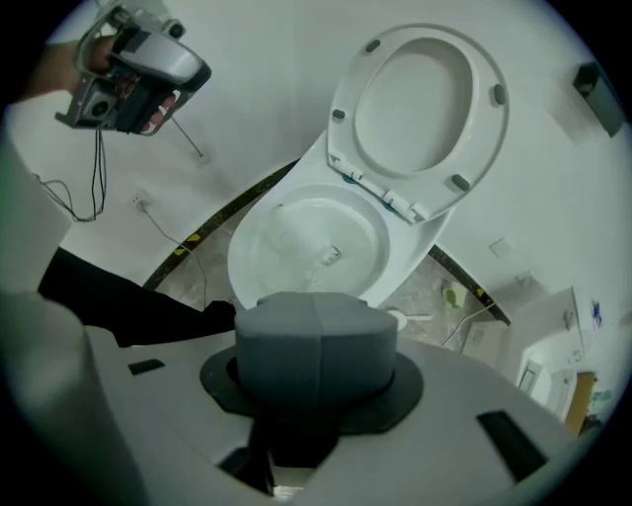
Quick one: the bowl seen at [251, 248] or the point at [285, 204], which is farther out from the camera? Format: JSON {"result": "point at [285, 204]"}
Along the viewing direction, how far away is the point at [250, 248] in inches? Format: JSON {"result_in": 13}
Which one is more in the foreground, the point at [343, 207] or the point at [417, 210]? Format: JSON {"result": "point at [417, 210]"}
Give the depth of the point at [235, 234] relative to the camera. Report lengths in inches. Format: JSON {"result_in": 13}
What's the camera's distance to the point at [395, 194] in inches? Format: JSON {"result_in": 13}
what depth is the point at [417, 141] at
Report lengths in inches. Format: JSON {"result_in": 10}
